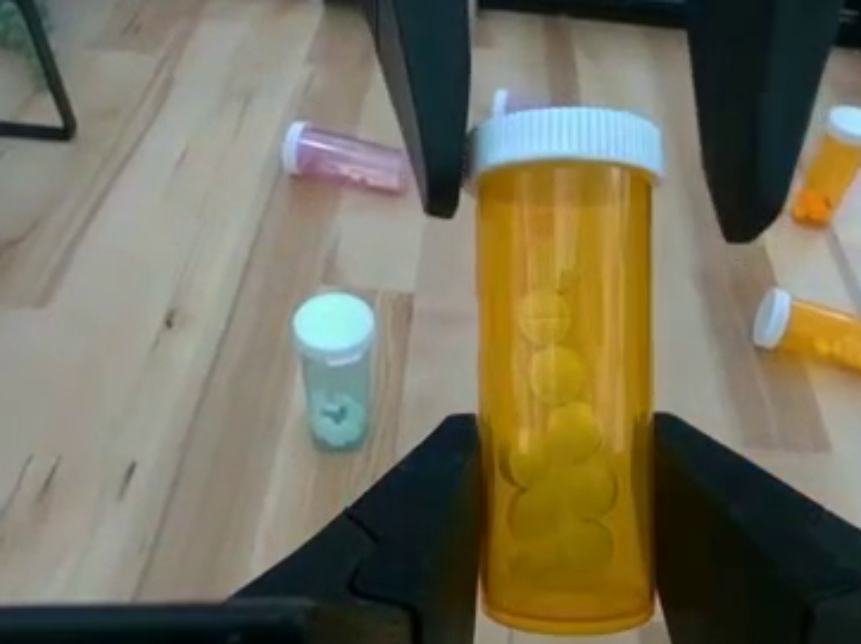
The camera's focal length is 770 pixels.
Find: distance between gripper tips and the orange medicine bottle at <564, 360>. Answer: 22 mm
